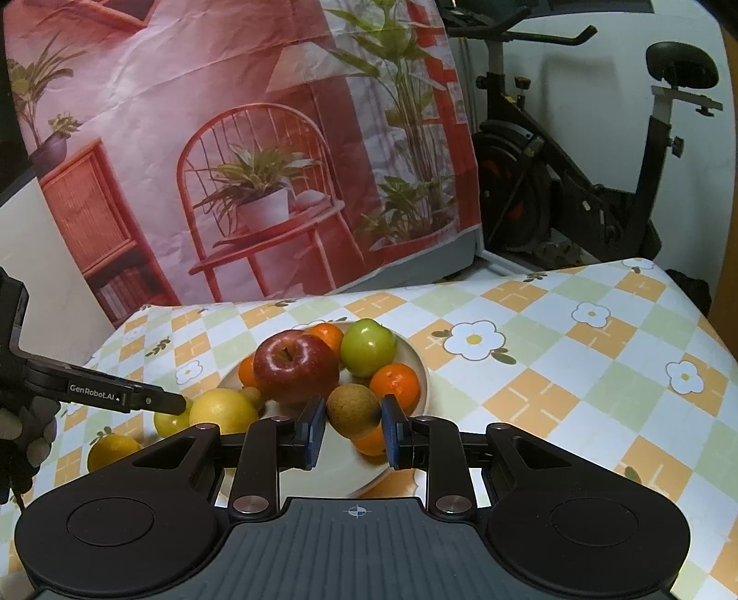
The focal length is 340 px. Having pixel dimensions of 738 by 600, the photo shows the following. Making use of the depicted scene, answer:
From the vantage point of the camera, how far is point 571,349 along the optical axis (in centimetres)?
25.4

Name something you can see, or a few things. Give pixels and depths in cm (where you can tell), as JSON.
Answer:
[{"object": "brown kiwi-like fruit", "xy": [353, 410], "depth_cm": 12.9}, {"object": "exercise bike", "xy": [577, 185], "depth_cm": 65.0}, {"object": "yellow-orange fruit", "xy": [113, 453]}, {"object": "printed red backdrop", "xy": [231, 153], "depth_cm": 75.4}]

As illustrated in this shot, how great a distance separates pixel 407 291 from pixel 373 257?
67.4 cm

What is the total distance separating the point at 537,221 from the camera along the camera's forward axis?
41.13 inches

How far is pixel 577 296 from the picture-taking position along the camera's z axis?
30.7 cm

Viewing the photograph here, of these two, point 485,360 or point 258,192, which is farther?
point 258,192

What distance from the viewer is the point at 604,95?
73.3 cm

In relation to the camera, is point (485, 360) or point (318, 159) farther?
point (318, 159)

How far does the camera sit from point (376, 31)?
0.73 metres

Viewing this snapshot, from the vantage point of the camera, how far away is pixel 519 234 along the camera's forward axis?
1.15 metres

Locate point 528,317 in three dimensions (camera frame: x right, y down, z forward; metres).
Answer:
(0.171, -0.006, 0.306)

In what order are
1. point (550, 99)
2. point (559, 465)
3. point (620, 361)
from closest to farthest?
point (559, 465)
point (620, 361)
point (550, 99)

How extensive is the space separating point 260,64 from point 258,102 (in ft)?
0.36

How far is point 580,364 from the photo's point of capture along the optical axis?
23.7cm

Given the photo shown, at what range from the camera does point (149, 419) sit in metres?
0.33

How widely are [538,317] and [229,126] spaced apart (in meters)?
0.80

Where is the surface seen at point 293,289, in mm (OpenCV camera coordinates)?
(-175, -98, 994)

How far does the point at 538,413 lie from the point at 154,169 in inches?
35.12
